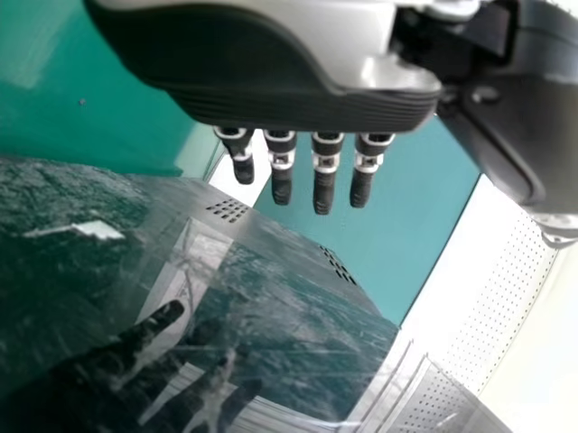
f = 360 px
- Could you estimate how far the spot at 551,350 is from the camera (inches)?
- approximately 25 inches
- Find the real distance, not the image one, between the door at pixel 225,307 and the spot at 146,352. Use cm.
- approximately 5 centimeters
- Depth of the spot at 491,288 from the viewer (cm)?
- approximately 71 centimeters
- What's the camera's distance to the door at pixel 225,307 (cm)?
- approximately 13 centimeters
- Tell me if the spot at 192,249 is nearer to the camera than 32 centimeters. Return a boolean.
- true
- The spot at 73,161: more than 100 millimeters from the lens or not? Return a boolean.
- true
